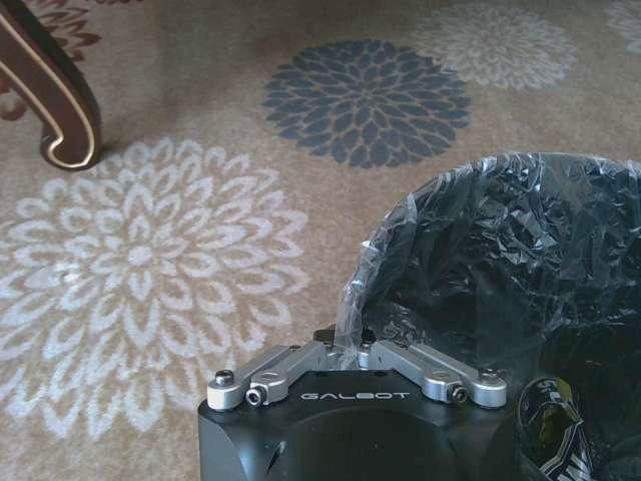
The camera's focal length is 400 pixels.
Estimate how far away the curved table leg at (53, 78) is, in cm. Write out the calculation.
Real span: about 7.5 cm
Edges: (21, 95), (75, 67)
Span in the image = sqrt((75 - 21)^2 + (95 - 67)^2) = 61 px
Depth = focal length * real span / span in the image = 400 * 7.5 / 61 = 49.2 cm
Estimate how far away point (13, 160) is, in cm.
61.5
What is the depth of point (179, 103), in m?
0.698
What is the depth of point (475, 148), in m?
0.644
